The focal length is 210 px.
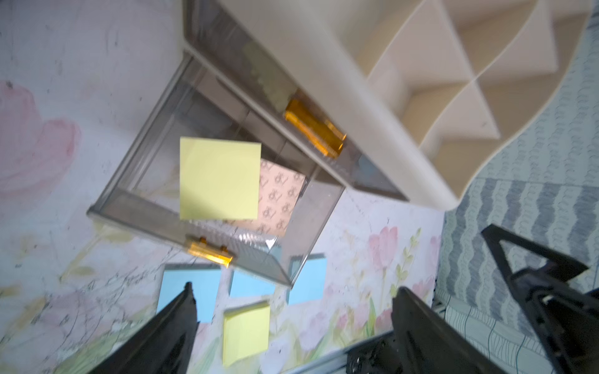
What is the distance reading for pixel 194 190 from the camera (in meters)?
0.21

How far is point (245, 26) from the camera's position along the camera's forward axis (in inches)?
3.66

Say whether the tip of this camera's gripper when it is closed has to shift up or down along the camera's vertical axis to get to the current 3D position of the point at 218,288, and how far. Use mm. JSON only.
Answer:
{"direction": "down", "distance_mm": 108}

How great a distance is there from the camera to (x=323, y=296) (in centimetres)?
43.5

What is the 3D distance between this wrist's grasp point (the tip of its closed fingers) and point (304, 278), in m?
0.32

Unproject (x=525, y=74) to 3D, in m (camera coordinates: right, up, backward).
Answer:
(0.158, 0.069, -0.144)

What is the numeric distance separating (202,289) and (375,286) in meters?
0.39

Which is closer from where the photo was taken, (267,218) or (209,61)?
(209,61)

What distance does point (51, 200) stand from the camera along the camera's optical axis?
0.769 ft

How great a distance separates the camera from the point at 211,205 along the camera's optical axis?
21.5 centimetres

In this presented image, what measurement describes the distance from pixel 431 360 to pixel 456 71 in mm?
134

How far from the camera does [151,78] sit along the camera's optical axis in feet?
0.87

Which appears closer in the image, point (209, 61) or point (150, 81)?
point (209, 61)

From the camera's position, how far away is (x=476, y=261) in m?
0.61

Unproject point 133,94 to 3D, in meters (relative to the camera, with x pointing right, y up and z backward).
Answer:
(-0.198, 0.101, -0.258)

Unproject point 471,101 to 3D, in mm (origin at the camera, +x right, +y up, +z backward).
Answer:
(108, 46, -129)

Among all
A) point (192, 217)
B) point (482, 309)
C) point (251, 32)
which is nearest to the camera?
point (251, 32)

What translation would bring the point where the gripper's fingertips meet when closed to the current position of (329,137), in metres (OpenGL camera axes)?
(0.023, 0.078, -0.046)

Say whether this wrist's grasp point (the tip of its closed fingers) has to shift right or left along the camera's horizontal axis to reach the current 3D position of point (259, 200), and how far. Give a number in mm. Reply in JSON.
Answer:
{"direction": "left", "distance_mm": 42}

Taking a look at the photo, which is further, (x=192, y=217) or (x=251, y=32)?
(x=192, y=217)

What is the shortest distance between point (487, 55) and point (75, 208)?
0.40 metres

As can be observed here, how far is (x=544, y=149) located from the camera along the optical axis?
1.657 ft

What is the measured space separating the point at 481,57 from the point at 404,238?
49.9 centimetres

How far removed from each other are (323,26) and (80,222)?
32.9 centimetres

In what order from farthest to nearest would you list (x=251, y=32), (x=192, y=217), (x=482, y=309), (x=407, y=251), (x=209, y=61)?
(x=482, y=309) > (x=407, y=251) > (x=192, y=217) > (x=209, y=61) > (x=251, y=32)

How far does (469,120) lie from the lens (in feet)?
0.47

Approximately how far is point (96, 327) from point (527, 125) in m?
0.47
